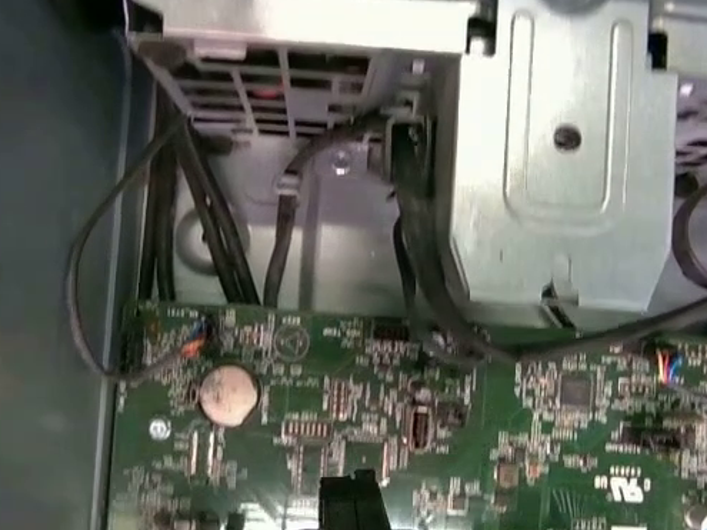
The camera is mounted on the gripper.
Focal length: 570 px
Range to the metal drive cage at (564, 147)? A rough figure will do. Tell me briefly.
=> The metal drive cage at (564, 147) is at a depth of 12 centimeters.
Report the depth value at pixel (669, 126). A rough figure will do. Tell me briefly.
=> In this image, the depth of pixel (669, 126) is roughly 13 centimeters.
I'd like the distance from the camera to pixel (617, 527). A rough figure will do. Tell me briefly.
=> Along the camera's viewing axis, pixel (617, 527) is 21 centimeters out.
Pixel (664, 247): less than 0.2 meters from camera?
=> Yes.
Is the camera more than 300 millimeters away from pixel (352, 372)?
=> No.
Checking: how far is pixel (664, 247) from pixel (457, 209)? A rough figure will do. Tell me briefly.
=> Measured point to point, pixel (664, 247) and pixel (457, 209) are 5 centimeters apart.
